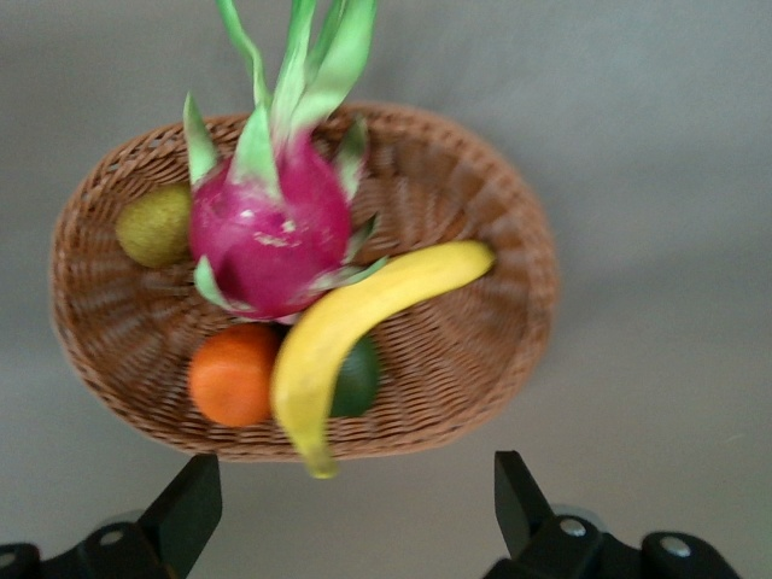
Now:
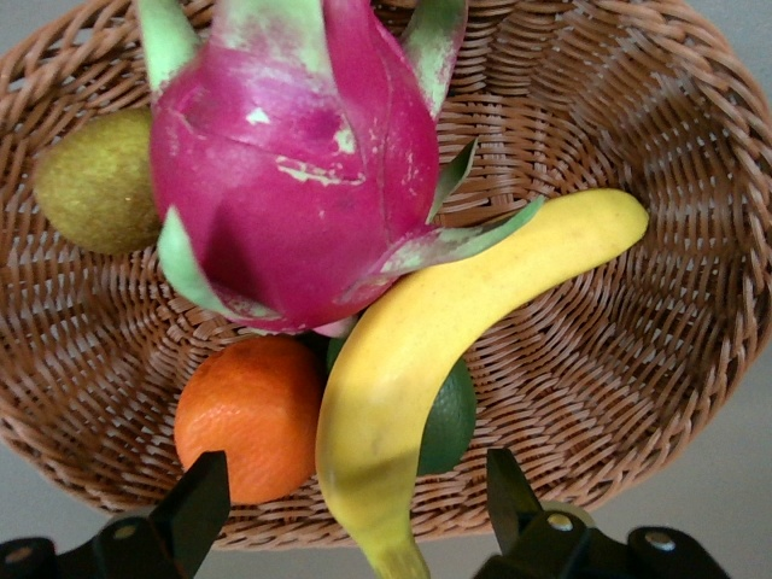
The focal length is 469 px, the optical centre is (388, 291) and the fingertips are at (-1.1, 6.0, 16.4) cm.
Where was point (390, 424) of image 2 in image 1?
[312, 373]
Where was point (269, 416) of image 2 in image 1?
[248, 371]
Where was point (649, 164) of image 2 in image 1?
[493, 229]
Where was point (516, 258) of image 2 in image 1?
[397, 283]
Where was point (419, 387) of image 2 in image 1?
[330, 354]
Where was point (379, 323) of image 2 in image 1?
[310, 318]
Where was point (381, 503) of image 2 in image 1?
[306, 416]
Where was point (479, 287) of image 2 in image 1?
[372, 299]
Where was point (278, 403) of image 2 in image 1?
[254, 363]
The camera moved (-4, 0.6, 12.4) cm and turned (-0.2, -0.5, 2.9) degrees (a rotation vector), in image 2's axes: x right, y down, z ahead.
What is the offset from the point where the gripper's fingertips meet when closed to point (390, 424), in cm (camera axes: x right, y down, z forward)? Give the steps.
Match in image 1: (312, 373)
Lens distortion: small
Corrected for the turn = (312, 373) rotated by (0.2, 0.5, -2.9) degrees = (320, 375)
Disparity in x = 320 − 390 = -70 px
Pixels from centre = 320 − 388 = -68 px
Depth = (focal length × move right − pixels from centre × move ahead) / disparity = (469 × (-4) − (-68) × 12.4) / (-70) = (-1876 − (-843.2)) / (-70) = -1032.8 / (-70) = 14.8 cm
Right of the camera = (x − centre x) × depth / focal length = (390 − 388) × 14.8 / 469 = 0.1 cm
Down from the camera = (y − centre y) × depth / focal length = (424 − 291) × 14.8 / 469 = 4.2 cm
Offset = (right, down, depth) − fingertips = (0.1, 4.2, 14.8) − (-1.1, 6.0, 16.4) = (1.2, -1.8, -1.6) cm
Would closing now pinch that exact spot? no
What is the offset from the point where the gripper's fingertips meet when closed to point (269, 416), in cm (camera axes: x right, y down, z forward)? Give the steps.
Match in image 1: (248, 371)
Lens distortion: small
Corrected for the turn = (248, 371) rotated by (0.2, 0.5, -2.9) degrees = (257, 376)
Disparity in y = 376 − 416 = -40 px
Pixels from centre = 376 − 291 = 85 px
Depth = (focal length × move down − pixels from centre × move ahead) / disparity = (469 × 0.6 − 85 × 12.4) / (-40) = (281.4 − 1054) / (-40) = -772.6 / (-40) = 19.3 cm
Right of the camera = (x − centre x) × depth / focal length = (269 − 388) × 19.3 / 469 = -4.9 cm
Down from the camera = (y − centre y) × depth / focal length = (416 − 291) × 19.3 / 469 = 5.1 cm
Offset = (right, down, depth) − fingertips = (-4.9, 5.1, 19.3) − (-1.1, 6.0, 16.4) = (-3.8, -0.9, 2.9) cm
Would closing now pinch that exact spot? no
